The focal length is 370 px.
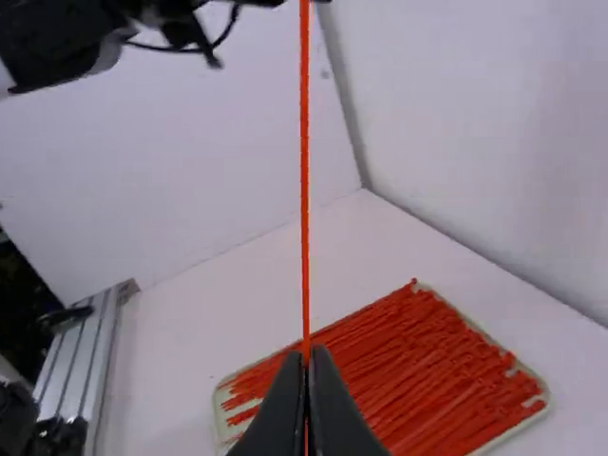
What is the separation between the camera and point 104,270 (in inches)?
32.85

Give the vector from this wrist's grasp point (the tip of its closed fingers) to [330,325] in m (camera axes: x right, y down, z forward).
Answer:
(0.039, 0.112, 0.496)

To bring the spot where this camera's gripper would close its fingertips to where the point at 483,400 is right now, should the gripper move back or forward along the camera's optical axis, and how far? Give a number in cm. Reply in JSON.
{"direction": "forward", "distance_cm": 32.2}

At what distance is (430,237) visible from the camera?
0.72 meters

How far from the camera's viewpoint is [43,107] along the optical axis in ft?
2.25

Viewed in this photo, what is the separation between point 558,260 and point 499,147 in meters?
0.18

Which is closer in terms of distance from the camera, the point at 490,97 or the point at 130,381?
the point at 490,97

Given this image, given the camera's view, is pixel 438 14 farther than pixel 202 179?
No

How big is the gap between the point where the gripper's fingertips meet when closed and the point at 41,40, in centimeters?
26.1

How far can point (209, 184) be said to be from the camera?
84.5 centimetres

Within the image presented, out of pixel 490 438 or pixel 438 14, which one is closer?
pixel 490 438

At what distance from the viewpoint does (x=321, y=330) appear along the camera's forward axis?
0.59 m

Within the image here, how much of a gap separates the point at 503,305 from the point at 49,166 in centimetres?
84.2

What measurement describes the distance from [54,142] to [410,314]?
2.372 ft

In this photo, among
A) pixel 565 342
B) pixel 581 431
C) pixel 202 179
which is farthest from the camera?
pixel 202 179

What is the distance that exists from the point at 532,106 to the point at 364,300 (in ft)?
1.21

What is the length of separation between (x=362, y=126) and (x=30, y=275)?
5.215 ft

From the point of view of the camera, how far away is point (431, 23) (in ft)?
1.83

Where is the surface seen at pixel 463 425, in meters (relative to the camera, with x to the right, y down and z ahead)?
(0.172, 0.210, 0.401)

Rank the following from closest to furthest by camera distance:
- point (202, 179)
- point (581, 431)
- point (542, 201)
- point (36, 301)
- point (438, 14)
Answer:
point (581, 431) → point (542, 201) → point (438, 14) → point (202, 179) → point (36, 301)

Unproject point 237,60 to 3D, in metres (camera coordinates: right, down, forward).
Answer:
(-0.142, -0.359, 0.774)

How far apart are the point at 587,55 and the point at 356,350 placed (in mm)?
439

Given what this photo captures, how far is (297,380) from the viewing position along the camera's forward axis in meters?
0.07

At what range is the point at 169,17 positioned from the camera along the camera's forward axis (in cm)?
24.3

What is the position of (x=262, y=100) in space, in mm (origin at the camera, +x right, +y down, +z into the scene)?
(-94, -292, 822)

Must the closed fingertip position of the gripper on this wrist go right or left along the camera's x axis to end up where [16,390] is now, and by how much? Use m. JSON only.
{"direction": "left", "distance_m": 0.312}

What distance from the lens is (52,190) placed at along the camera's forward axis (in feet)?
2.43
